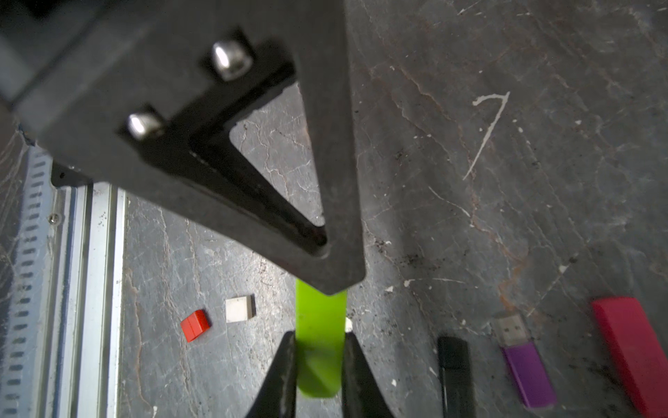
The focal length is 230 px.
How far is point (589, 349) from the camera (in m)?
0.14
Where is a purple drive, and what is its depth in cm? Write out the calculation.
Location: (523, 359)
Endpoints: (509, 366), (538, 355)
Size in the image = √((538 - 509)² + (366 - 355)²) = 31 px
True size ≈ 1.8 cm
Depth = focal length · true size / size in the image = 230 · 1.8 / 31 = 13.4 cm
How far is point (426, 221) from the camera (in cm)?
16.9
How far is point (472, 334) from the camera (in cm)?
15.2
